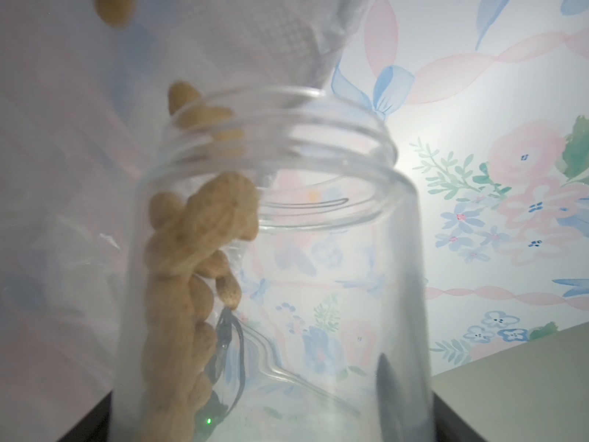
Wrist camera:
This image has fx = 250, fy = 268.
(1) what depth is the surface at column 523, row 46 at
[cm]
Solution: 33.3 cm
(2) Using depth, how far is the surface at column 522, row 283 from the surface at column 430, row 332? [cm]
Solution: 23.1 cm
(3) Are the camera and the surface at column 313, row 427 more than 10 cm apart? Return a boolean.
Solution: false
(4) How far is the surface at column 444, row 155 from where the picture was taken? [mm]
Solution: 424 mm
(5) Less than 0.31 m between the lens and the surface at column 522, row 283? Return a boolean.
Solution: false
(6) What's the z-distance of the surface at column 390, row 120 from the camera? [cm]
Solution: 41.2 cm
